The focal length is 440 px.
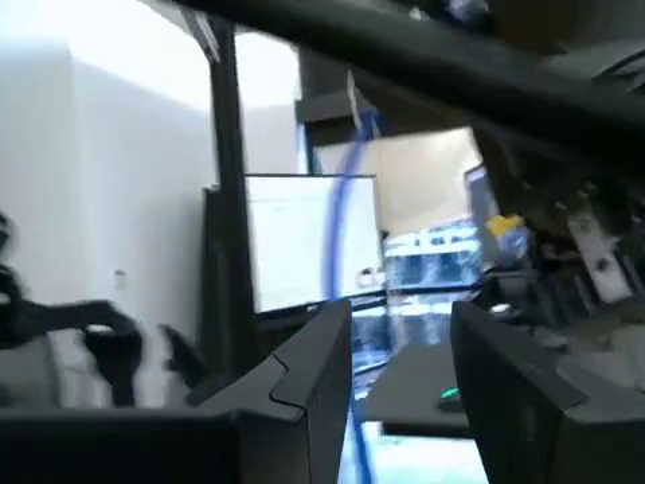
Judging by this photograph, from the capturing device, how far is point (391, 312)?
338.4 centimetres

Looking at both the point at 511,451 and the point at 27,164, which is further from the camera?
the point at 27,164

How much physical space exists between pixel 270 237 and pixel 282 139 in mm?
1043

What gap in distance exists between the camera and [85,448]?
3.6cm

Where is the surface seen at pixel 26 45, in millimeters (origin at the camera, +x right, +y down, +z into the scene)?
(-1769, -1183, 2764)

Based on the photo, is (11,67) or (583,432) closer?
(583,432)

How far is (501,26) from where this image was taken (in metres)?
0.250

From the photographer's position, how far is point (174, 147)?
3331 mm

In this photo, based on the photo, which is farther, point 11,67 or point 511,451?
point 11,67

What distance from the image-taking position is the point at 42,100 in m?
2.726

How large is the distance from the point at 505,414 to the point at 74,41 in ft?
10.810

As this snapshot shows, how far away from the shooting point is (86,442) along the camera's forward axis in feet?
0.118

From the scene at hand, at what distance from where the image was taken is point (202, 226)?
3.481m

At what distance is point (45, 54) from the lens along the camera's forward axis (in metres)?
2.728

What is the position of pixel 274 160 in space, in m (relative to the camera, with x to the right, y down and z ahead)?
(-0.367, -0.647, 3.505)

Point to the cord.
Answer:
(340, 202)

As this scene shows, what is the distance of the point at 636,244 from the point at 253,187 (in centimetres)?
277.3

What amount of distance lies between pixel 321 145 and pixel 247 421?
3.792 m
